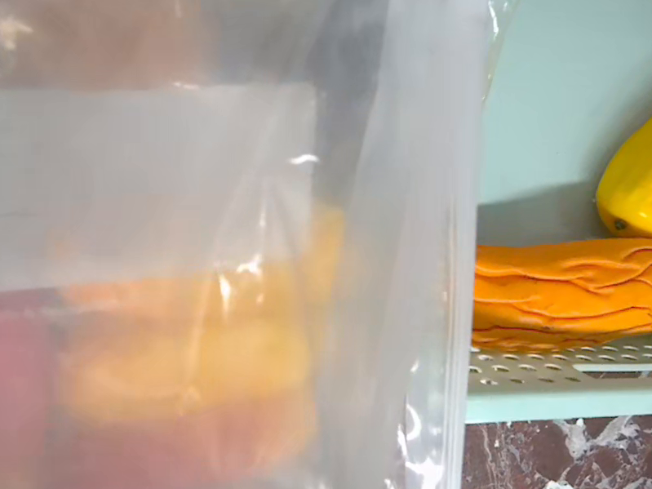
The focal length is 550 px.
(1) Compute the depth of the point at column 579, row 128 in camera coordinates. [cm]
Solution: 31.6 cm
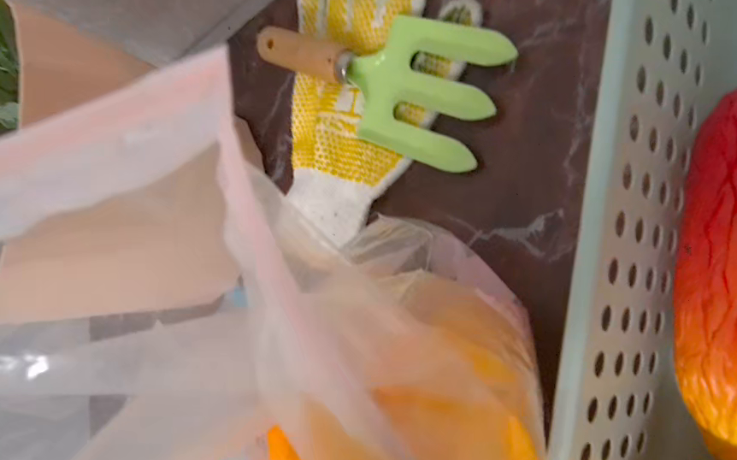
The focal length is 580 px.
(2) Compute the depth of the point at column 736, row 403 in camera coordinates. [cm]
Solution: 19.4 cm
